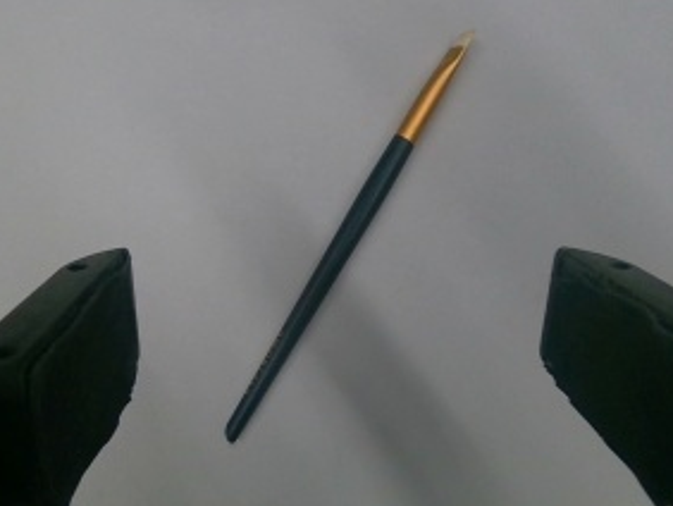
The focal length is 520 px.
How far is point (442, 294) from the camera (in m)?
0.167
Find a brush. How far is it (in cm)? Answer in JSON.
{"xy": [342, 235], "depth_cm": 16.8}
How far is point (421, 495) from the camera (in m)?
0.161
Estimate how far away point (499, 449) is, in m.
0.161
